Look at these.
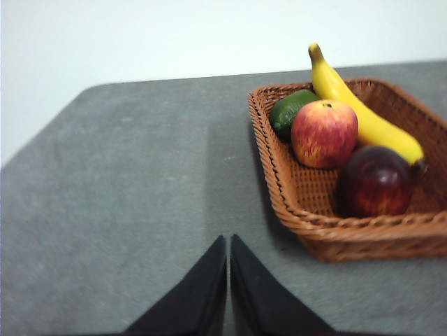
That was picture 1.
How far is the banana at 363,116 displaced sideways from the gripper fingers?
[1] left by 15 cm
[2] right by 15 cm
[2]
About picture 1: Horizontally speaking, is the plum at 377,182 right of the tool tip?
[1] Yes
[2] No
[1]
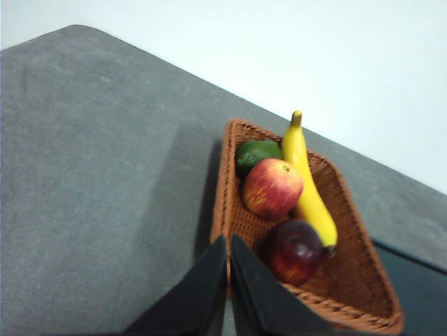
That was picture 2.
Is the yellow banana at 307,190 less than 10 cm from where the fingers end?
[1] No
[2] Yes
[1]
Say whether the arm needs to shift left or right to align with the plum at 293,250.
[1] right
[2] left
[1]
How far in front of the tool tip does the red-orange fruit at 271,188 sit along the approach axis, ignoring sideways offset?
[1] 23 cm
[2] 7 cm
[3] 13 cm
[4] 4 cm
[1]
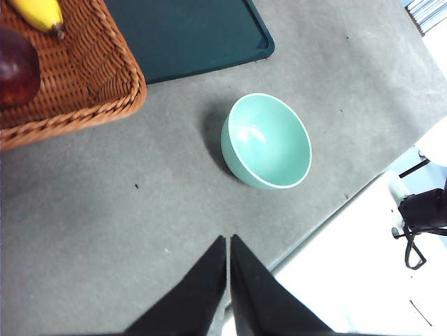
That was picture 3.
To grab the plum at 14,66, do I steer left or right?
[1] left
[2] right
[1]
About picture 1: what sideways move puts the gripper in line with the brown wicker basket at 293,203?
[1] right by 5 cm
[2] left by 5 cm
[1]
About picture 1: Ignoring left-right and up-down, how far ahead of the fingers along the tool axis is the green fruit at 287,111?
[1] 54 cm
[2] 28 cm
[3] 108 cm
[2]
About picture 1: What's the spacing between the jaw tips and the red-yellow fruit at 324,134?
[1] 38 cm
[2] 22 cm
[2]
